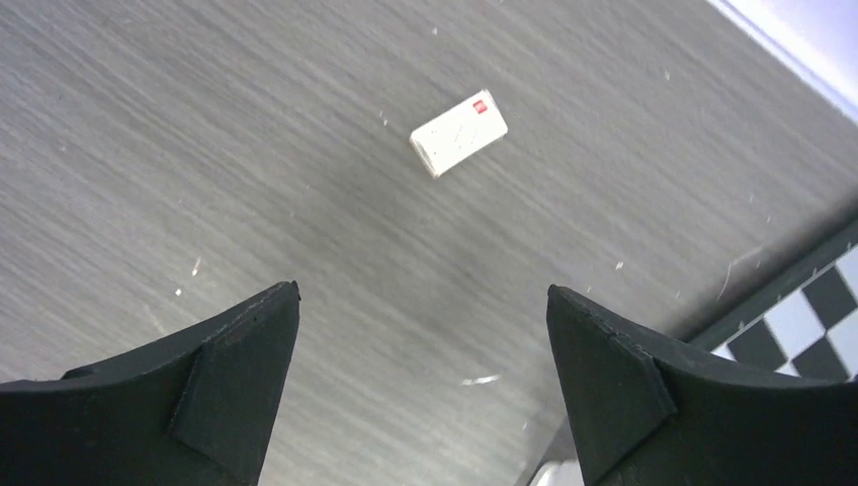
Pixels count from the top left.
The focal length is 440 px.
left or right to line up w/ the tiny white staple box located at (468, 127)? right
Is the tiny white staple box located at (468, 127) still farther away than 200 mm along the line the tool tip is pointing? no
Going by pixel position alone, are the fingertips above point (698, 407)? yes
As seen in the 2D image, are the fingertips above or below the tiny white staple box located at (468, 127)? below
